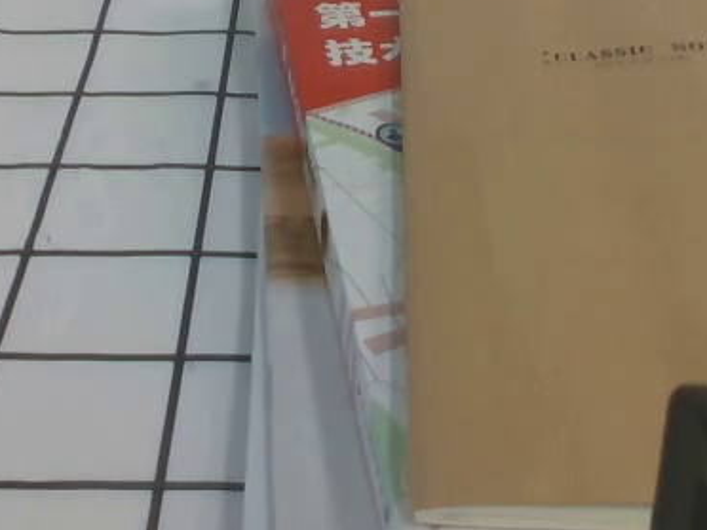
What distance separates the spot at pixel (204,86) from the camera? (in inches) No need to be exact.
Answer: Maybe 15 in.
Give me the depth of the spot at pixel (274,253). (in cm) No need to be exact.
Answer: It's 31 cm away.
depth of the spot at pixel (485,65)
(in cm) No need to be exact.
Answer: I'd estimate 34 cm.
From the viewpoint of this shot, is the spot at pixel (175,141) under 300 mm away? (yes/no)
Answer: no
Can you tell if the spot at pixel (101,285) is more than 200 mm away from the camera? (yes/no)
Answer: yes
